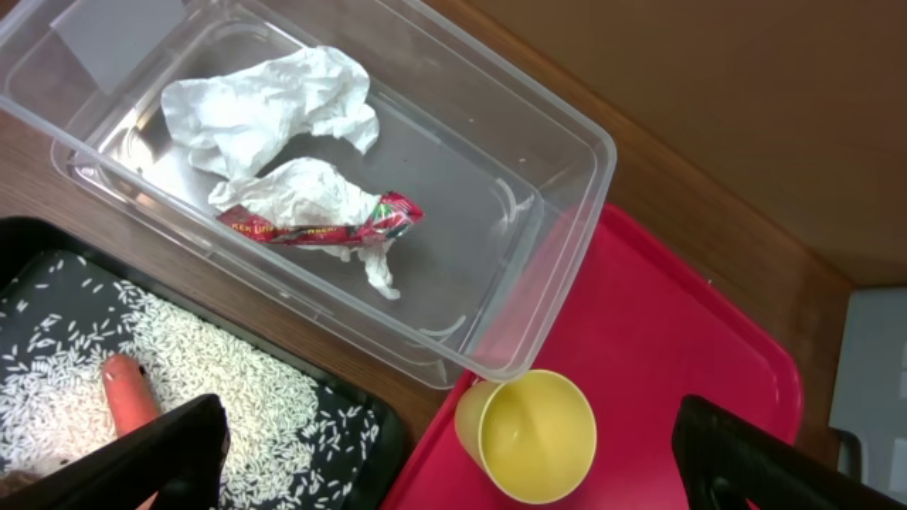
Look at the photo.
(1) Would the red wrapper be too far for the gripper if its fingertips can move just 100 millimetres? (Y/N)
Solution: Y.
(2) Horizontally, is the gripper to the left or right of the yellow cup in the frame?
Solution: left
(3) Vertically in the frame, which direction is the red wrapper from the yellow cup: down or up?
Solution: up
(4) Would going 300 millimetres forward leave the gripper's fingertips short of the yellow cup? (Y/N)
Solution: N.
